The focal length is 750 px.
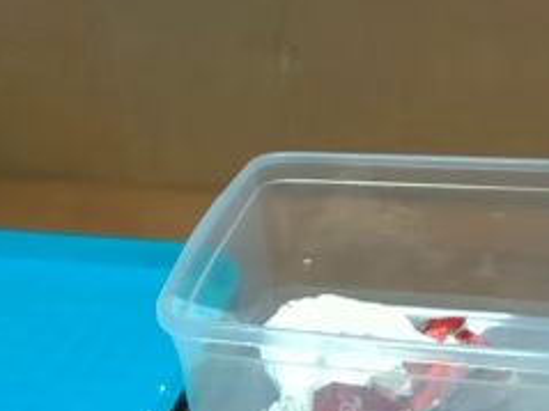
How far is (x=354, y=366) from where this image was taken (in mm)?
274

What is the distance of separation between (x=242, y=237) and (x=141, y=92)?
30.2cm

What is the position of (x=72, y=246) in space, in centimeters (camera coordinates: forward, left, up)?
(54.6, 14.7, -3.0)

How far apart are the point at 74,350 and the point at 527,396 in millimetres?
279

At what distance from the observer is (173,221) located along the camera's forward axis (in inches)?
24.29

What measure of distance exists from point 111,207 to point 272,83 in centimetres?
17.6

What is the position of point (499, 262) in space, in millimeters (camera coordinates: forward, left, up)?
(437, -132, -34)

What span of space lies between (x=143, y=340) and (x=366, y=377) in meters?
0.208

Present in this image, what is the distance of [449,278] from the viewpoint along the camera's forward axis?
44.8 centimetres

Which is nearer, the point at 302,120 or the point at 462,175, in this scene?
the point at 462,175

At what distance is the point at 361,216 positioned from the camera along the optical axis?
0.441 m

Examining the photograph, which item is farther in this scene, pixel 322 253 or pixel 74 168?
pixel 74 168

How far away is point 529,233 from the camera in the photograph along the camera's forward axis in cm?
42.5

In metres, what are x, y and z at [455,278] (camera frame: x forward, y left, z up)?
(0.448, -0.109, -0.044)

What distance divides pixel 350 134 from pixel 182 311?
35.2 cm

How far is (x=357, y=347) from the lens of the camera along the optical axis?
27.0 centimetres

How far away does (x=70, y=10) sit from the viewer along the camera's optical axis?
636 millimetres

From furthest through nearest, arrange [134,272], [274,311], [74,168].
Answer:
[74,168] > [134,272] > [274,311]

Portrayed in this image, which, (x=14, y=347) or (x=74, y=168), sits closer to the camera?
(x=14, y=347)

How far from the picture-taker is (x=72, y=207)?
2.145 ft

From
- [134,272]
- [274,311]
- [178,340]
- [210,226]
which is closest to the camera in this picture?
[178,340]

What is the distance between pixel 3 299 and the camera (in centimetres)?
50.4

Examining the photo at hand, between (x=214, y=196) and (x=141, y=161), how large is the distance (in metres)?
0.079
